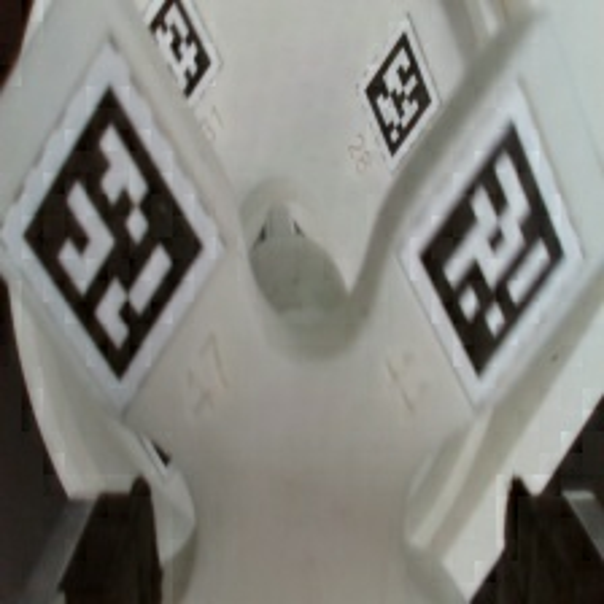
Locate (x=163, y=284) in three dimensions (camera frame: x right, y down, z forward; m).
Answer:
(-0.024, -0.001, 0.071)

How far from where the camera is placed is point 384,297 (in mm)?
73

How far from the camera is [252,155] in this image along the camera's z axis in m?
0.17

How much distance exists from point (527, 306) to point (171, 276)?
0.06 metres

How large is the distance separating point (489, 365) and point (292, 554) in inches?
1.58

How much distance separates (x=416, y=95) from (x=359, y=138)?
0.03 meters

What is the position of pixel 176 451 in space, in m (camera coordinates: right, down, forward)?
(-0.024, 0.016, 0.078)

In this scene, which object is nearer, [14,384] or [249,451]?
[249,451]

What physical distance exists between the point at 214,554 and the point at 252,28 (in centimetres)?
12.3

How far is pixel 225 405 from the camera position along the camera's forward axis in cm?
7.7

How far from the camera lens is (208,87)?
6.63 inches

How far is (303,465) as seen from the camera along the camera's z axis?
0.08 m

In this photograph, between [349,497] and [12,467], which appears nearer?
[349,497]

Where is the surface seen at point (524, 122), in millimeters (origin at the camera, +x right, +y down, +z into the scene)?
(35, -16, 68)

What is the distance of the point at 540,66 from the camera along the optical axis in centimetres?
6.6

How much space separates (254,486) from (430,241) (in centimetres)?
4.0

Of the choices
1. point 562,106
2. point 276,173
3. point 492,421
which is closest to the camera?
point 562,106

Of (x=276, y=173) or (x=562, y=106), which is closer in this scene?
(x=562, y=106)

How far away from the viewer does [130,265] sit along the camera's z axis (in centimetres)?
6.8

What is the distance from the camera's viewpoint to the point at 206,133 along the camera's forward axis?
6.73 inches

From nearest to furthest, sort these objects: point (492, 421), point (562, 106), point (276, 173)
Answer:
point (562, 106) → point (276, 173) → point (492, 421)

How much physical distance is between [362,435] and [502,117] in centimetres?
3.8

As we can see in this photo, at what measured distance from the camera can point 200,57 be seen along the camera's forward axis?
166mm
